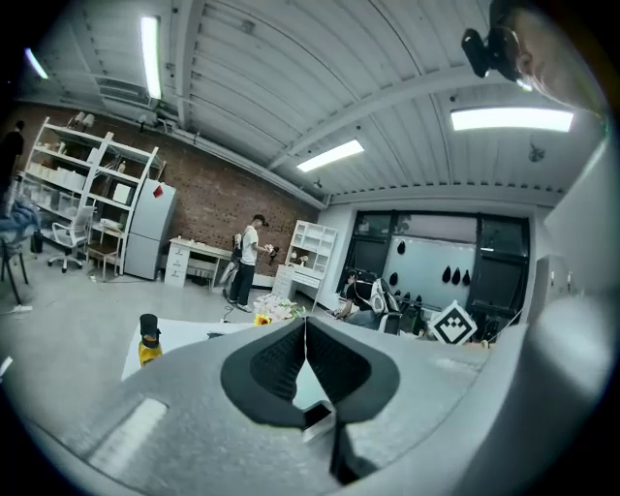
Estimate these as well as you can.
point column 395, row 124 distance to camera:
1.31 m
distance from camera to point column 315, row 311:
3.08 m
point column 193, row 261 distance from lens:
2.42 m
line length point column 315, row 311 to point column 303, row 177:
3.15 m
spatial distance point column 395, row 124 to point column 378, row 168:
0.96 m
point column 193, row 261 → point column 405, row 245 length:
4.23 m
